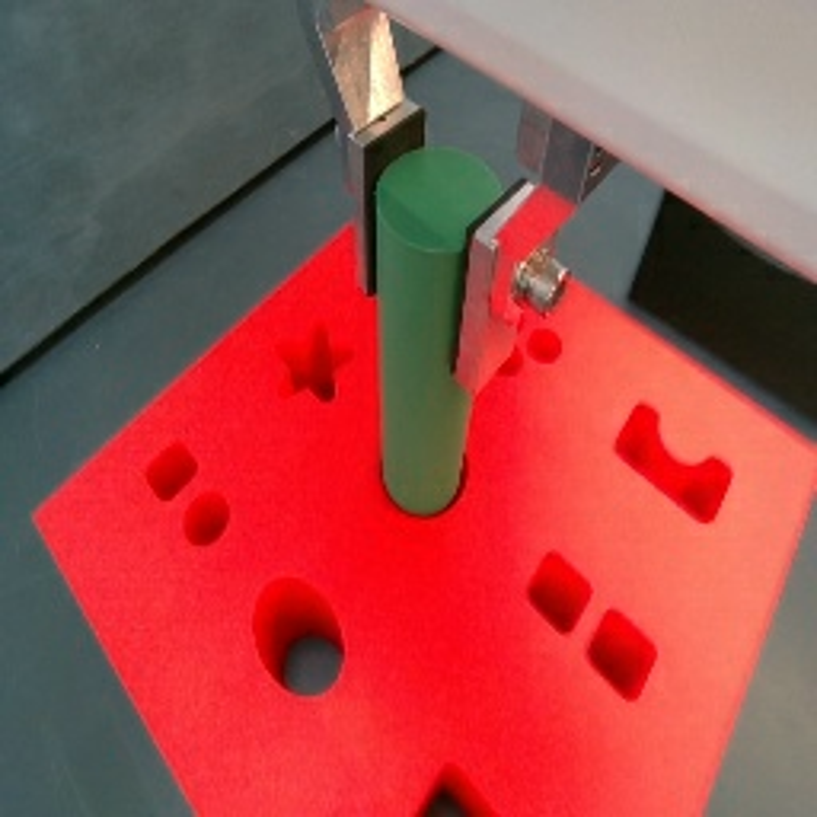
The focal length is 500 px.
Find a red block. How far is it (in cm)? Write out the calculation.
Pixel: (582, 630)
Opposite edges: (73, 478), (765, 632)
Span in the image = √((765 - 73)² + (632 - 478)²) = 709 px
Real span ≈ 26.3 cm
Depth = focal length × real span / span in the image = 500 × 26.3 / 709 = 18.5 cm
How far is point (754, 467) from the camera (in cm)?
19.8
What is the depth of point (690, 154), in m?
0.062
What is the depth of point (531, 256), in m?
0.116
